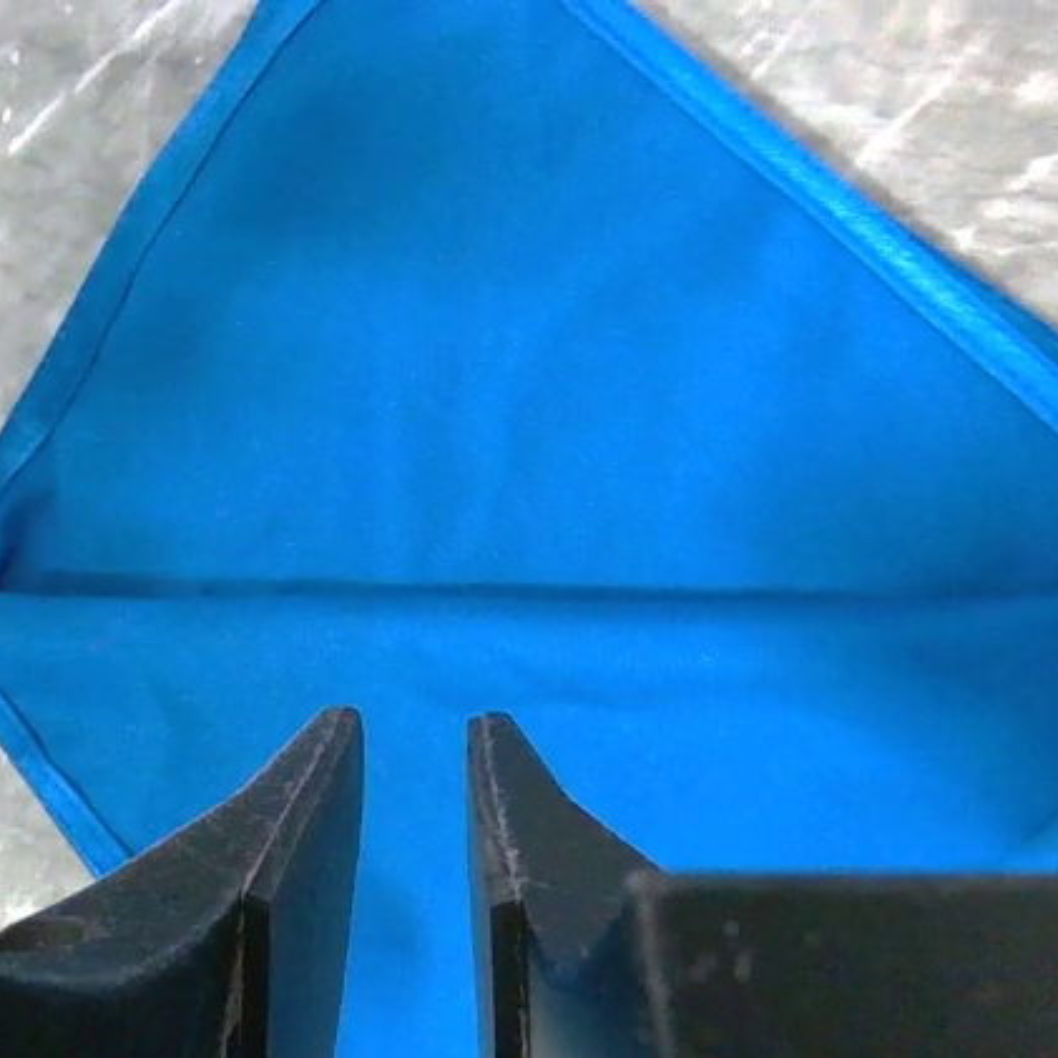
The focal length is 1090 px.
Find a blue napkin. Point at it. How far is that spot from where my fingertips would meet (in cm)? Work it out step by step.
Where the fingertips would meet: at (414, 735), depth ≈ 14.9 cm
Blue napkin: at (529, 420), depth ≈ 23.7 cm
Ahead = object depth - fingertip depth = 23.7 - 14.9 = 8.8 cm
Right of the fingertips ≈ 2.1 cm
Down from the fingertips ≈ -5.7 cm
Straight-line distance = √(ahead² + right² + down²) = √(8.8² + 2.1² + (-5.7)²) = 10.7 cm
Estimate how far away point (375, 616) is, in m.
0.254
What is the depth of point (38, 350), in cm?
30.8
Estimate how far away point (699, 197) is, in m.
0.219
